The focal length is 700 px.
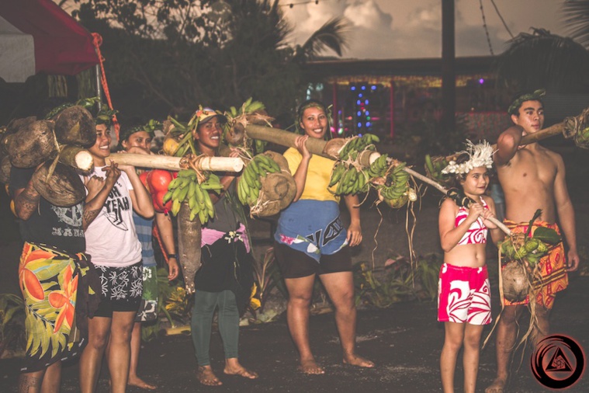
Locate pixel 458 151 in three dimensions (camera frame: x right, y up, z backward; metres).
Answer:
(1.20, 0.33, -5.11)

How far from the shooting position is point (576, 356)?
18.4 ft

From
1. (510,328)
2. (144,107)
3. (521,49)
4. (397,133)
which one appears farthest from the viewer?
(397,133)

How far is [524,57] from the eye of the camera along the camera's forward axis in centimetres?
1483

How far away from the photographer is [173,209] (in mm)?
4609

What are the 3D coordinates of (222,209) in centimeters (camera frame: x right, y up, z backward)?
(-56, -10, -542)

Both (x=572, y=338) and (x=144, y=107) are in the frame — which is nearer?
(x=572, y=338)

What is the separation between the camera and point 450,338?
4.66 m

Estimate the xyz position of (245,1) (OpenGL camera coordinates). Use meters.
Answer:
(-1.14, 4.52, -16.25)

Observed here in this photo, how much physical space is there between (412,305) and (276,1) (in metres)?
12.9

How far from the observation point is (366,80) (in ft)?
99.2

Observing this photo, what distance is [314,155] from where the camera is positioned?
5.59 metres

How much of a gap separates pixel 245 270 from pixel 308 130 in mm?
1223

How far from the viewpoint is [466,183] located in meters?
4.78

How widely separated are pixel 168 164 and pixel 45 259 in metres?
0.94

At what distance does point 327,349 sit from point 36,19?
4337mm

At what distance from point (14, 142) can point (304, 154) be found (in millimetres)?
2015

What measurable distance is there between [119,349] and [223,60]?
1141 centimetres

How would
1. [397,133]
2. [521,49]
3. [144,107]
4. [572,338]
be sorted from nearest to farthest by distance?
[572,338] < [521,49] < [144,107] < [397,133]

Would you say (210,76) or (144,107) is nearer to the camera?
(210,76)

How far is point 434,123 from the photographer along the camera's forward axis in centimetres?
1972

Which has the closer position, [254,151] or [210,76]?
[254,151]

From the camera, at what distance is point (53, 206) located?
4.25 m
